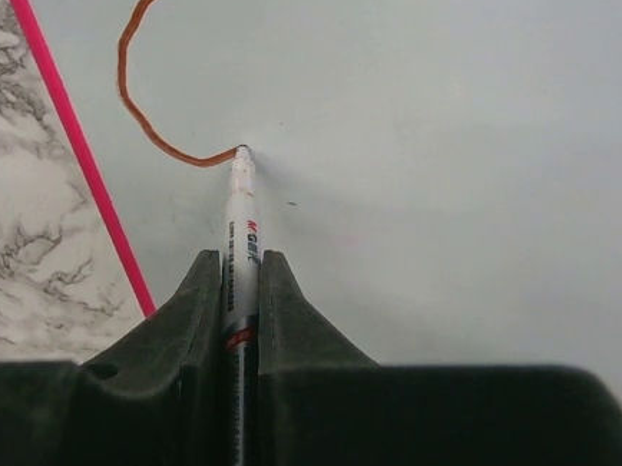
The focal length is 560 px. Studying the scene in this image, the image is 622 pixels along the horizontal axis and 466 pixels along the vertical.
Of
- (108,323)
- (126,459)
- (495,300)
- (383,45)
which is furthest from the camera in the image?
(108,323)

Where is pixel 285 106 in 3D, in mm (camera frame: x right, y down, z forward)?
(-8, -40, 177)

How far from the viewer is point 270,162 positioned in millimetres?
188

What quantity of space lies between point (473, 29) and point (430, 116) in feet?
0.095

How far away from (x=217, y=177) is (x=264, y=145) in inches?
0.80

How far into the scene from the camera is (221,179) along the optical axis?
0.191 m

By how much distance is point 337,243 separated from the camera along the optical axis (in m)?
0.204

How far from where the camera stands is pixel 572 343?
8.90 inches

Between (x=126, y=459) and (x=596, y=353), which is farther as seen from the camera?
(x=596, y=353)

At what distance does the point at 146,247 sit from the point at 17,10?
9.0 cm

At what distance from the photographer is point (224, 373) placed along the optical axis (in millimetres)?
72

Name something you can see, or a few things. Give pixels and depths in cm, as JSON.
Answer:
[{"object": "whiteboard", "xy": [455, 132], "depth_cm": 18.2}, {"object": "curved orange-brown stroke", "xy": [123, 72], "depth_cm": 17.0}, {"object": "marker", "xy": [238, 211], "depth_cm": 14.9}]

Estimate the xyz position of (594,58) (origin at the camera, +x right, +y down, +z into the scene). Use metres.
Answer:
(0.085, -0.053, 0.171)

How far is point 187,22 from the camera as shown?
6.37 inches

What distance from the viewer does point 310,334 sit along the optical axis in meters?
0.091

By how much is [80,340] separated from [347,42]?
9.71 inches

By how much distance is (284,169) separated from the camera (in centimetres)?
18.9

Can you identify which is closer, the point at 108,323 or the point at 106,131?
the point at 106,131
